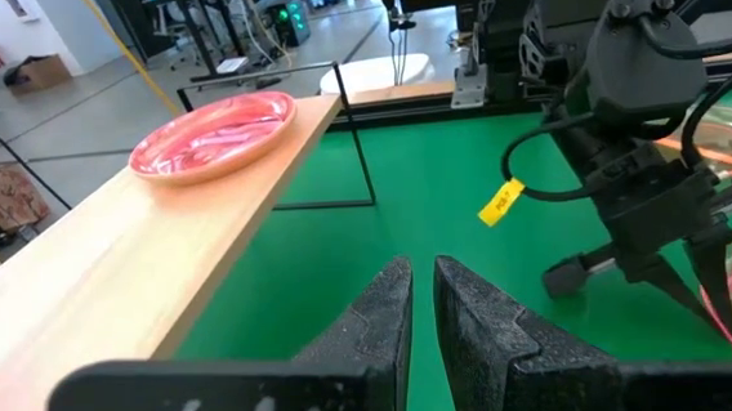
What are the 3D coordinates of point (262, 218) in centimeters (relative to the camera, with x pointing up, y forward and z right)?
(-0.9, 30.9, -7.5)

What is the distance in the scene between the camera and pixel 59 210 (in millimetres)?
2652

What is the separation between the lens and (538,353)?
0.059 m

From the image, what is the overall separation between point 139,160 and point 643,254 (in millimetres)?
413

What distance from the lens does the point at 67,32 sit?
499.0 cm

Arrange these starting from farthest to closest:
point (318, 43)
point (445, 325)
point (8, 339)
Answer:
point (318, 43) → point (8, 339) → point (445, 325)

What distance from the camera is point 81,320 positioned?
25.0cm

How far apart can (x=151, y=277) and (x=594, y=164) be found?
302 millimetres

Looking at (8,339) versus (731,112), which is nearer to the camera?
(8,339)

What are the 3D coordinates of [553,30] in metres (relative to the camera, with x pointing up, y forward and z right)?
(0.138, 0.319, 0.147)

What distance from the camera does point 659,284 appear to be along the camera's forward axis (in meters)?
0.290

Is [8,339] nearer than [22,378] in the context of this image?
No

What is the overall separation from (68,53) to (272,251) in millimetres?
5980

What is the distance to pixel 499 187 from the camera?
0.502m

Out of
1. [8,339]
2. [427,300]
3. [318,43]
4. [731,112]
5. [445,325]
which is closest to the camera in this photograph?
[445,325]

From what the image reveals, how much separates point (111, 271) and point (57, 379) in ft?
0.257

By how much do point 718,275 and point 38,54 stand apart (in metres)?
6.565

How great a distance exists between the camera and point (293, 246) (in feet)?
1.669

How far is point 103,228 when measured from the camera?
32.9 cm

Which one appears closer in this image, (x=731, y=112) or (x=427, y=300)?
(x=427, y=300)

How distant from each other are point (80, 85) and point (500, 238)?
6.069 m

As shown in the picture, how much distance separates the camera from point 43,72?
509.1 cm

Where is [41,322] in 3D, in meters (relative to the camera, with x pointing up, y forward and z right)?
(-0.071, 0.258, -0.195)
